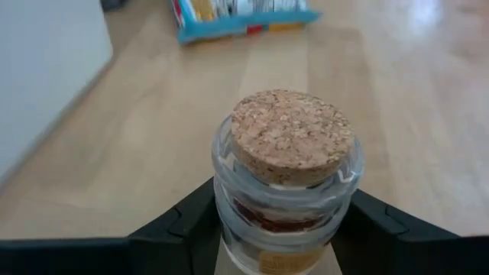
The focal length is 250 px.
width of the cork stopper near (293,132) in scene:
3 centimeters
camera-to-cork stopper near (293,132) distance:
6 centimeters
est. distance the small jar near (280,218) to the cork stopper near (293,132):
2 centimeters
